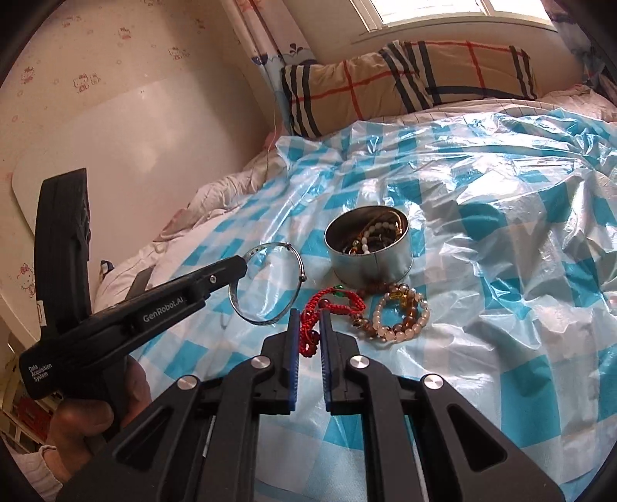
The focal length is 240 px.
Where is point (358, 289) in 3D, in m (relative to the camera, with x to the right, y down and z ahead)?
(0.052, 0.032, 0.249)

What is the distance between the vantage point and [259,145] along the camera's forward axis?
1207 millimetres

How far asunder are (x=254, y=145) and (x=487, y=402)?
4.485 ft

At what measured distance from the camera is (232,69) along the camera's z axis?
1.01 metres

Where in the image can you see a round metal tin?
(368, 249)

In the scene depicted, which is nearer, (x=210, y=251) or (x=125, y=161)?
(x=210, y=251)

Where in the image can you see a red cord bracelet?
[327, 305]

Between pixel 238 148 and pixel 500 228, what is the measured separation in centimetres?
119.6

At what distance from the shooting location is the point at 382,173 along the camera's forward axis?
42.8 cm

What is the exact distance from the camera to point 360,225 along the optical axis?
0.992ft

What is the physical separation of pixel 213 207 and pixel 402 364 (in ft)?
2.43

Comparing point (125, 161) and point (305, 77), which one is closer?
point (125, 161)

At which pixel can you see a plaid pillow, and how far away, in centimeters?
(408, 78), 68.8 centimeters

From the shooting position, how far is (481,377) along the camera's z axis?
11.2 cm

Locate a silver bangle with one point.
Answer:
(266, 286)

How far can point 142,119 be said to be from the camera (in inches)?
25.63

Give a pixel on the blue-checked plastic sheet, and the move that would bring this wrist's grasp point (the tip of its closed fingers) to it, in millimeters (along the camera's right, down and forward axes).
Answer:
[501,270], offset (186, -26, 46)

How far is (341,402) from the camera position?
0.200 feet

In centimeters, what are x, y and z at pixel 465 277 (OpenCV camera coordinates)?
(14.8, 1.7, 19.1)

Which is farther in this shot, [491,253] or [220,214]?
[220,214]

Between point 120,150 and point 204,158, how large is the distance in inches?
16.08

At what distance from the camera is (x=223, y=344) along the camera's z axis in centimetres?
21.6
